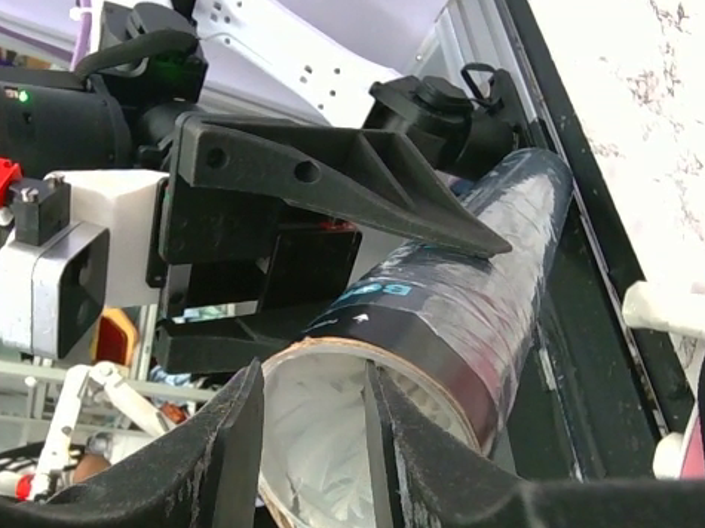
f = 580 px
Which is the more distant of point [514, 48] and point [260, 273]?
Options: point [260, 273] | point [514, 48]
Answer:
point [514, 48]
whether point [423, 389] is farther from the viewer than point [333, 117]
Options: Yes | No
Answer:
No
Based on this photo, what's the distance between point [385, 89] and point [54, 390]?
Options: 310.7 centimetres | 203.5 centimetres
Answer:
203.5 centimetres
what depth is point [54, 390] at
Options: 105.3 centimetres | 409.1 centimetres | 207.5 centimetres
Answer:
207.5 centimetres
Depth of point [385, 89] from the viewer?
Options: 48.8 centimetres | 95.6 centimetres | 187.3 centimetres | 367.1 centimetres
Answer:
48.8 centimetres
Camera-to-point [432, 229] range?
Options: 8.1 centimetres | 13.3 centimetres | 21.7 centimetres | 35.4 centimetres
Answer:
21.7 centimetres
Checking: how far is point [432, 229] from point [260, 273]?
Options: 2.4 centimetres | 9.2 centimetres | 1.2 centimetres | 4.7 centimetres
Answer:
9.2 centimetres
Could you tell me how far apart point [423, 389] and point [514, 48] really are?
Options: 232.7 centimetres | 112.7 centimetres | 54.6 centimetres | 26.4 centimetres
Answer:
54.6 centimetres
